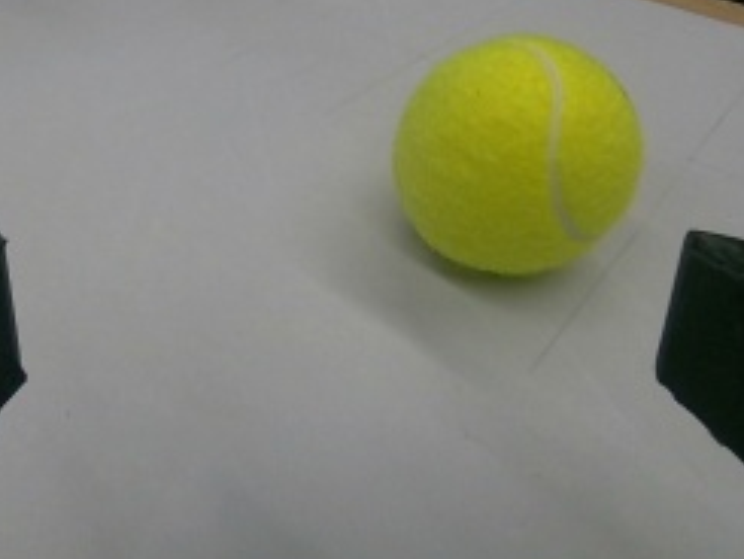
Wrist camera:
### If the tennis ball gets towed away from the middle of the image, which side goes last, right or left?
left

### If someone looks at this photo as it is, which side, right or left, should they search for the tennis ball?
right

